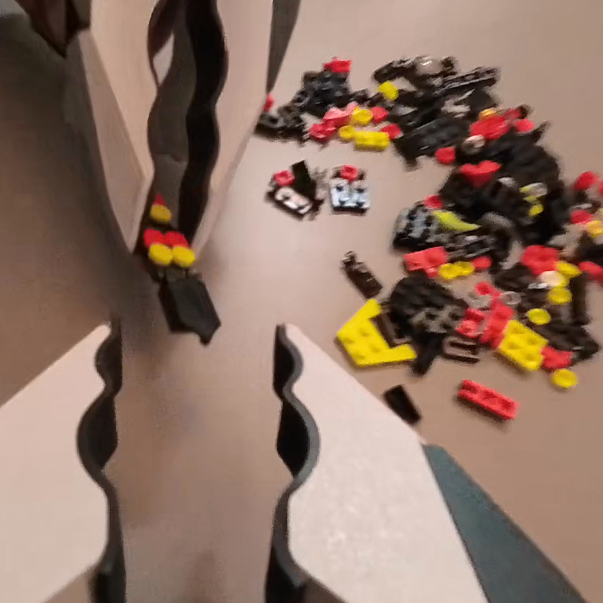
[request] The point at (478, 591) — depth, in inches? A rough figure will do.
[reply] Depth: 3 in.
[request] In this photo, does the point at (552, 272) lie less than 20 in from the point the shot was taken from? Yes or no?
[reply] yes
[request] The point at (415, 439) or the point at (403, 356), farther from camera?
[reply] It would be the point at (403, 356).
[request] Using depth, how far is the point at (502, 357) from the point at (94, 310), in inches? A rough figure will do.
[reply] My estimate is 7 in.
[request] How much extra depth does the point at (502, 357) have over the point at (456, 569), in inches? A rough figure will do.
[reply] Looks like 7 in.
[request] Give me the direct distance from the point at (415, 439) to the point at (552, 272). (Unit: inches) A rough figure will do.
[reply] That's roughly 8 in.
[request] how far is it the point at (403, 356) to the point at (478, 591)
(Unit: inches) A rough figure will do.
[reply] Best guess: 7 in.
